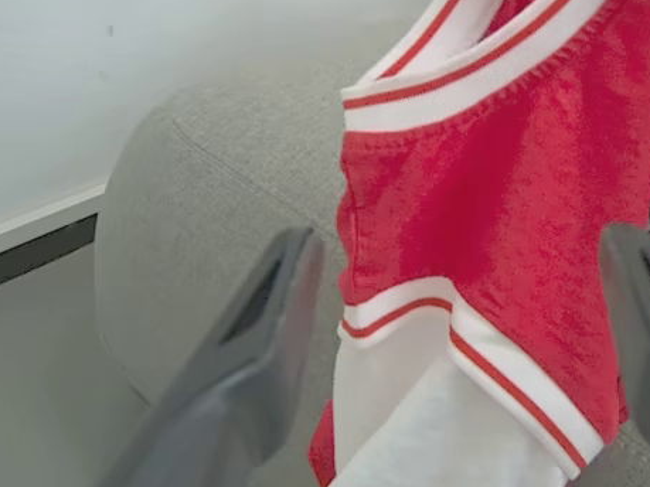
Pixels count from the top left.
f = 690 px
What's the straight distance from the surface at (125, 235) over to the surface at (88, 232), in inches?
13.6 in
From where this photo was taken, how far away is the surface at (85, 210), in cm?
81.6 cm
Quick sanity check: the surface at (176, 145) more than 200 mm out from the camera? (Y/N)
Y
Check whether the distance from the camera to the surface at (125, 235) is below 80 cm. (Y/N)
Y
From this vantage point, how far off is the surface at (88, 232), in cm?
83.9 cm
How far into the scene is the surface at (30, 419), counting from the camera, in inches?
26.7 in
